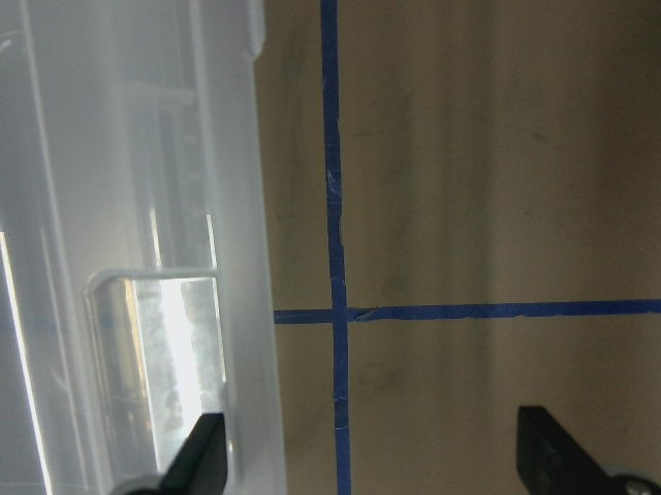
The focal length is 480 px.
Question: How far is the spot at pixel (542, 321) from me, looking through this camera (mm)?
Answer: 323

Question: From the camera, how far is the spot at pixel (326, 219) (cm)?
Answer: 31.2

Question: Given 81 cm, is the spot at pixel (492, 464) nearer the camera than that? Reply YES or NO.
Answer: YES

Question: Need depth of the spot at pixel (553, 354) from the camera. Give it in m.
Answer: 0.327

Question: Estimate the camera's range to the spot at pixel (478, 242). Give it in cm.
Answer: 31.3

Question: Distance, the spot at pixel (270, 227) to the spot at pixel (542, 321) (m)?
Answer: 0.193

